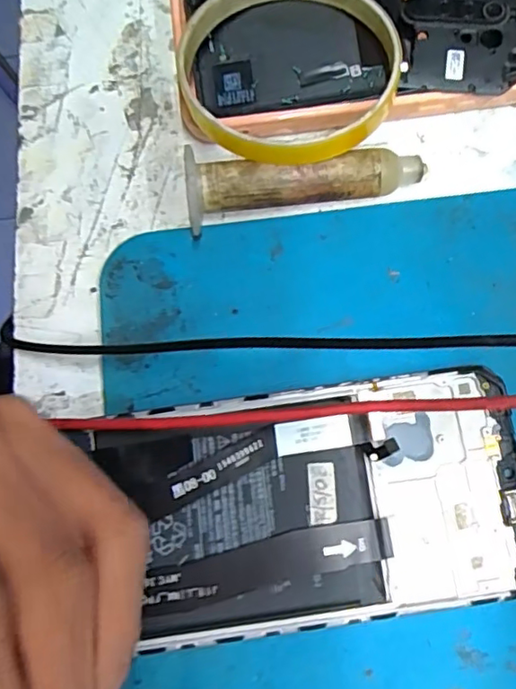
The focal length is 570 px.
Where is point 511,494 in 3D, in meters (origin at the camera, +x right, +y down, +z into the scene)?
(0.082, 0.048, 0.182)

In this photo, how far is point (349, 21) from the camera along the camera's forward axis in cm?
22.2

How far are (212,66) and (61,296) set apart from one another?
4.33 inches

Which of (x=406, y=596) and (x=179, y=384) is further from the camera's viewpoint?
(x=179, y=384)

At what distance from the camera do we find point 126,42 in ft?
0.789

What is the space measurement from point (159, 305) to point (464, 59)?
14.8 centimetres

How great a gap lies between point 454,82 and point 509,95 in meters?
0.024

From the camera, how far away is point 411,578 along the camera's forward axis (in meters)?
0.183

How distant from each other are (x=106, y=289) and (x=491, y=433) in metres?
0.146

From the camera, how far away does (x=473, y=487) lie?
186 mm

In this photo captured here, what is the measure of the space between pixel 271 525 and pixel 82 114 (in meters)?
0.176

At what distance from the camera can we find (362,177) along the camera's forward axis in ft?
0.660

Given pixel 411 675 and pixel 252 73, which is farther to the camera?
pixel 252 73

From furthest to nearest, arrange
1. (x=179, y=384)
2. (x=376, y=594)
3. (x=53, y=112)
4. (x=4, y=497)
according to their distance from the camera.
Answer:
(x=53, y=112), (x=179, y=384), (x=376, y=594), (x=4, y=497)

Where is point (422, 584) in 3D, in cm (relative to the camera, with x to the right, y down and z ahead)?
(5.2, 7.5, 18.3)

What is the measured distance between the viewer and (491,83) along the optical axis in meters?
0.205

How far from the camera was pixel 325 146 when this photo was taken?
0.639 feet

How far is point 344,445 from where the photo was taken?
0.187 m

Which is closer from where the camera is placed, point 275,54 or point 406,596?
point 406,596

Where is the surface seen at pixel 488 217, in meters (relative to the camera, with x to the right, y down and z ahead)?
(0.088, -0.049, 0.211)

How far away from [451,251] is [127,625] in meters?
0.159

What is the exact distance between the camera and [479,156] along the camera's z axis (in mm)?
217

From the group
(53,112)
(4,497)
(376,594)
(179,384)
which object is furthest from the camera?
(53,112)
